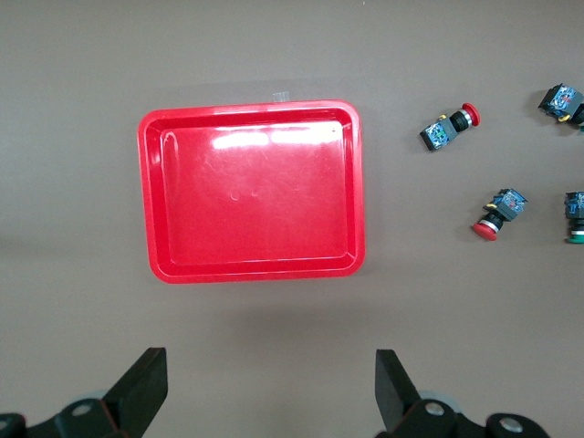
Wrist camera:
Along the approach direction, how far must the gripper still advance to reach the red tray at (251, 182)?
About 397 millimetres.
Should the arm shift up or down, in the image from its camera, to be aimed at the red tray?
It has to go up to point at the red tray.
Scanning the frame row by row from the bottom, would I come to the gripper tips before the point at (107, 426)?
No.
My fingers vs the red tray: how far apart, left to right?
Roughly 58 millimetres left.
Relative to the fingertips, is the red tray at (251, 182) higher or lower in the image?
In the image, the red tray at (251, 182) appears higher than the fingertips.
